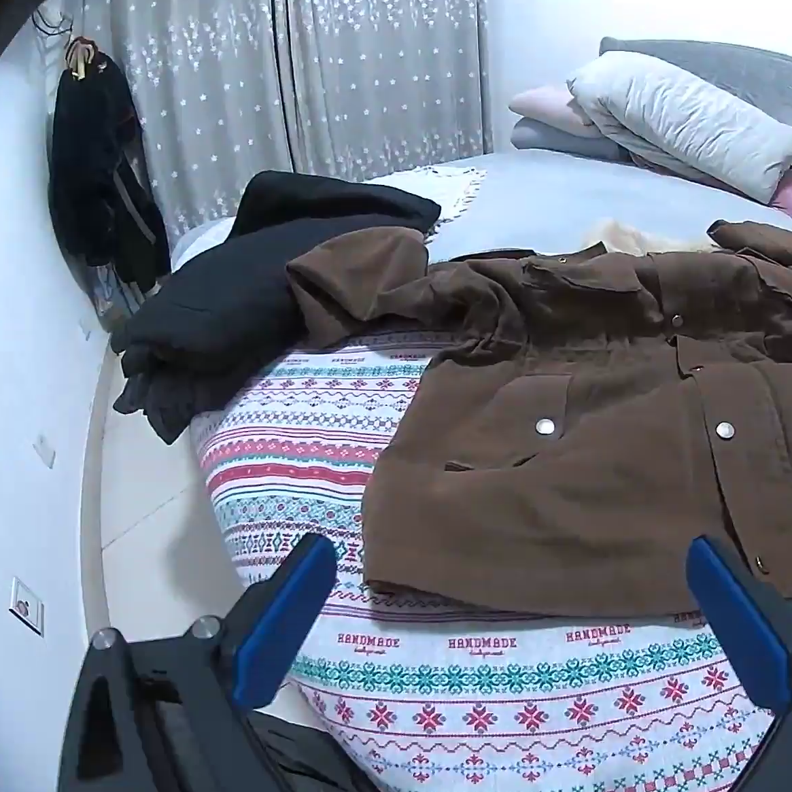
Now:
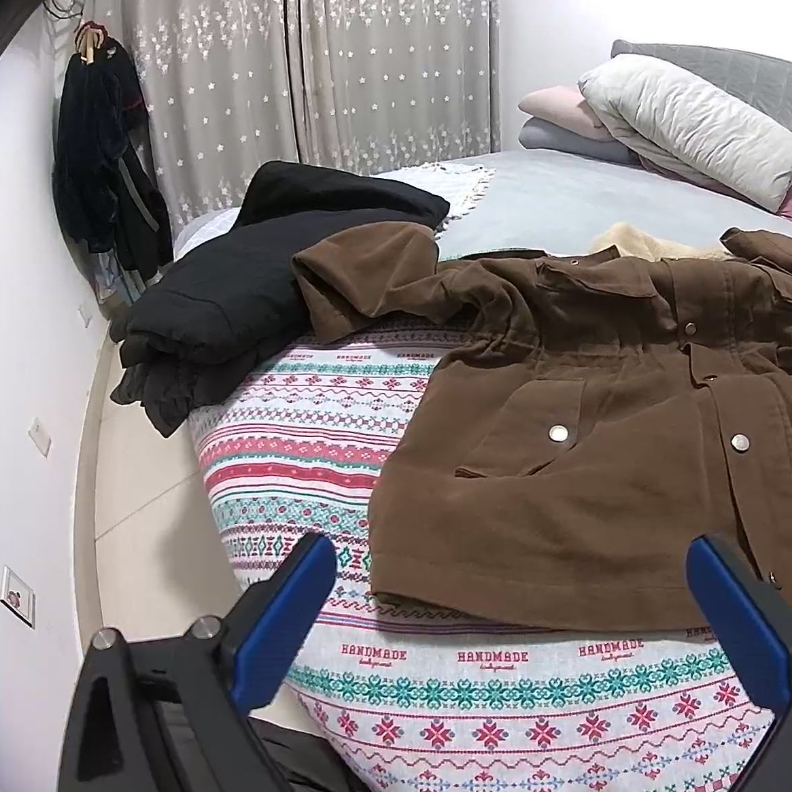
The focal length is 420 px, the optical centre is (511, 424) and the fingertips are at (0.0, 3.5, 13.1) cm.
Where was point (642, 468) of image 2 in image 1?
[627, 457]
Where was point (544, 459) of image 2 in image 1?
[531, 451]
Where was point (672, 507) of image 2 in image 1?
[657, 494]
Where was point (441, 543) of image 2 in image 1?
[430, 534]
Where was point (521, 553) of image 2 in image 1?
[507, 542]
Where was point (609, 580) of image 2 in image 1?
[595, 566]
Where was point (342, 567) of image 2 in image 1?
[338, 561]
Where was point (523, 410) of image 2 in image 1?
[510, 406]
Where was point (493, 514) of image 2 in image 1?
[481, 505]
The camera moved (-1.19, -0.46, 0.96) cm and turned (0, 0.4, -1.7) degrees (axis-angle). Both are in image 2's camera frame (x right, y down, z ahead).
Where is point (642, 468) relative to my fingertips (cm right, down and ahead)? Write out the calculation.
In image 1: (627, 457)
Lens distortion: too large to triangulate
Depth ≈ 29.0 cm
Right of the camera ≈ 9.4 cm
Down from the camera ≈ 3.2 cm
From the fingertips = (right, down, depth) − fingertips = (9.4, 3.2, 29.0) − (0.0, 3.5, 13.1) = (9.4, -0.3, 15.9) cm
Is that point where the fingertips would close? no
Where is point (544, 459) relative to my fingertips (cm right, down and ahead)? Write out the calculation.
In image 1: (531, 451)
Lens distortion: small
Corrected for the turn = (531, 451) rotated by (0, -0.4, 1.7) degrees = (527, 452)
Shift in x = 527 − 544 = -17 px
Pixels from centre = 527 − 511 = 16 px
Depth = (focal length × move right − pixels from centre × move ahead) / shift = (420 × (-1.19) − 16 × 0.96) / (-17) = (-499.8 − 15.36) / (-17) = -515.16 / (-17) = 30.3 cm
Right of the camera = (x − centre x) × depth / focal length = (544 − 511) × 30.3 / 420 = 2.4 cm
Down from the camera = (y − centre y) × depth / focal length = (459 − 424) × 30.3 / 420 = 2.5 cm
From the fingertips = (right, down, depth) − fingertips = (2.4, 2.5, 30.3) − (0.0, 3.5, 13.1) = (2.4, -1.0, 17.2) cm
Is that point where the fingertips would close? no
